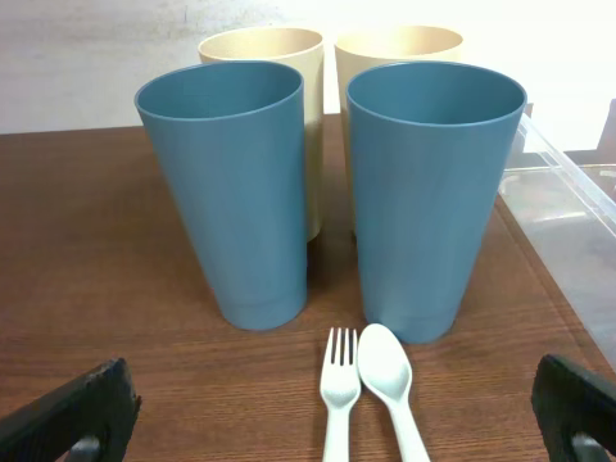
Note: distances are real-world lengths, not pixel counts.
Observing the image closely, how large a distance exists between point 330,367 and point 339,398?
2.3 cm

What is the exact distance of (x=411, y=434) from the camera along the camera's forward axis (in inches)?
8.99

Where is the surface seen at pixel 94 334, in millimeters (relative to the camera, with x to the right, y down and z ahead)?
(-158, 77, 320)

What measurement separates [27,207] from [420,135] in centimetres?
45.2

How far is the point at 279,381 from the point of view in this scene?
274 mm

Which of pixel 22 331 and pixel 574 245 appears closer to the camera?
pixel 574 245

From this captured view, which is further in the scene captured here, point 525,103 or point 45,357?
point 45,357

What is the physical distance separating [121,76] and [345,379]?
1.684 ft

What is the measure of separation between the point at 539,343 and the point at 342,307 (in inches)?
5.59

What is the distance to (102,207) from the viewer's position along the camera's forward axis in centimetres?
45.6

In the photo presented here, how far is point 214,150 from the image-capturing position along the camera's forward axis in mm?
207

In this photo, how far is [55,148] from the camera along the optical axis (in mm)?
579

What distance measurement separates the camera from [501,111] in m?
0.214

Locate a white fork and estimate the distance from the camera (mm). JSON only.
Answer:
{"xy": [338, 393], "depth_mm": 256}

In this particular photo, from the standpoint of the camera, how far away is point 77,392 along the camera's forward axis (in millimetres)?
79

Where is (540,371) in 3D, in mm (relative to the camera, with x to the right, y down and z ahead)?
(53, 32, 90)

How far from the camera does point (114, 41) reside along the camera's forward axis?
1.798 feet
